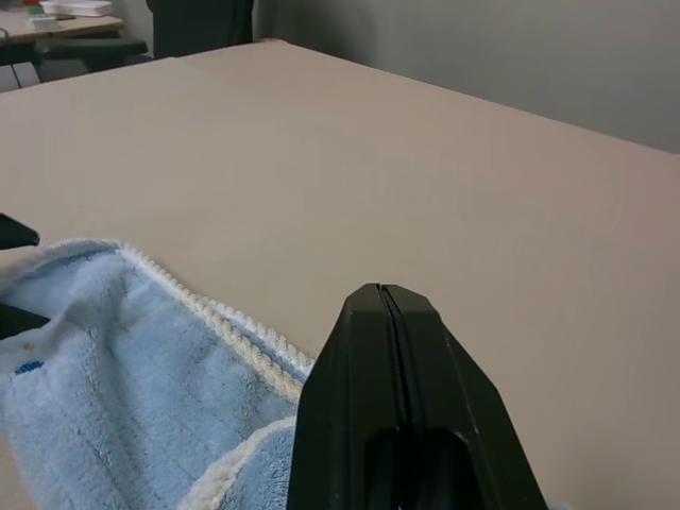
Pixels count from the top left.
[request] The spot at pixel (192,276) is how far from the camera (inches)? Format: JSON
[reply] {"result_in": 9.9}
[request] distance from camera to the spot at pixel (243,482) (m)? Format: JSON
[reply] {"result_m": 0.147}
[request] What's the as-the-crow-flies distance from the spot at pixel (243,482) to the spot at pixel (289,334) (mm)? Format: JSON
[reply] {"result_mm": 80}
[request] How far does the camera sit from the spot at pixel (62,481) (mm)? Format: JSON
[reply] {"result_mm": 151}
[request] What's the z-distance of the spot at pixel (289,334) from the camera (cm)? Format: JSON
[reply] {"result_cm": 21.6}
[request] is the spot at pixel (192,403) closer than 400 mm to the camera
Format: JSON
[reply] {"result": true}
